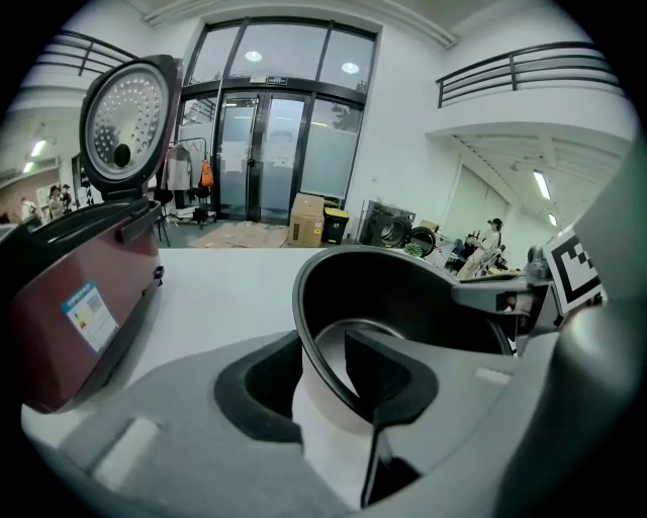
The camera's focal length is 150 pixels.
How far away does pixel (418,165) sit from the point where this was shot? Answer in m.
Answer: 2.297 m.
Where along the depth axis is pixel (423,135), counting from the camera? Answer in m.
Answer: 2.012 m.
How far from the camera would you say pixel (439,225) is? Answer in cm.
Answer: 294.6 cm.
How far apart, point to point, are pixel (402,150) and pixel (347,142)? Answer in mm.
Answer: 994 mm.
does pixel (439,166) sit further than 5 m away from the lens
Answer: Nope.
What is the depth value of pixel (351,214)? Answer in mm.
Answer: 2699 mm.
